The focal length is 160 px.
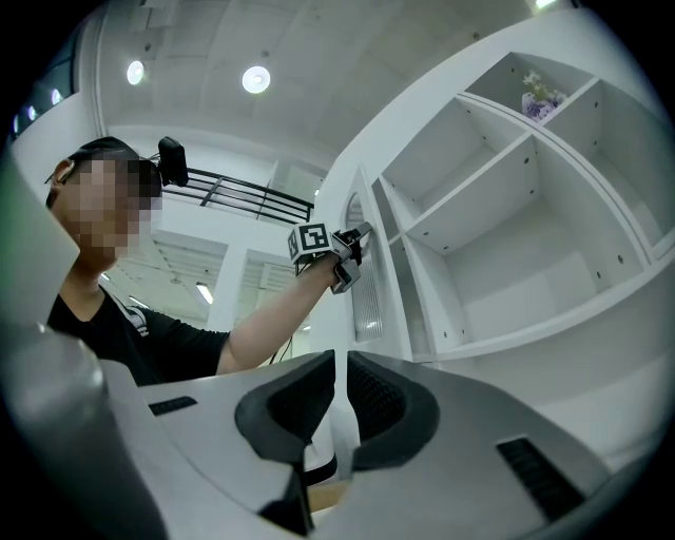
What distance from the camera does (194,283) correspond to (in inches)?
112.89

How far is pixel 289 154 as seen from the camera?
3.204m

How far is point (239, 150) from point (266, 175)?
1053 millimetres

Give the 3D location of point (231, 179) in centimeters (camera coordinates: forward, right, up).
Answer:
(226.7, -188.4, 159.0)

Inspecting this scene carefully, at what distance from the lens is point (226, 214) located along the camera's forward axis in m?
1.745

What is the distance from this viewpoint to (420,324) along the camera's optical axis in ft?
1.831

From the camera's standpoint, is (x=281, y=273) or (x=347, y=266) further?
(x=281, y=273)

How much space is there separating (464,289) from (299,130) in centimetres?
527.3

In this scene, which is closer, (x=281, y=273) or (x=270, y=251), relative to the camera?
(x=270, y=251)

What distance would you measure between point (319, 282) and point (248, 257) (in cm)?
189.8

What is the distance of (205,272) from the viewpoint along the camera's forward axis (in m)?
2.631

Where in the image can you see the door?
(368, 296)

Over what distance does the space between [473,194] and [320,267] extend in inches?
15.89

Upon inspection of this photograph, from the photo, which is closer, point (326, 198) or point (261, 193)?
point (326, 198)

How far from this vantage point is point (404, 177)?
0.580 m

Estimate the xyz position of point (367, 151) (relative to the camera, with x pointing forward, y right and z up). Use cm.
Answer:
(129.5, 27.5, 113.0)

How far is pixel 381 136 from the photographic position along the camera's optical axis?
1122 mm

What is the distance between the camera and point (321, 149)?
3883mm
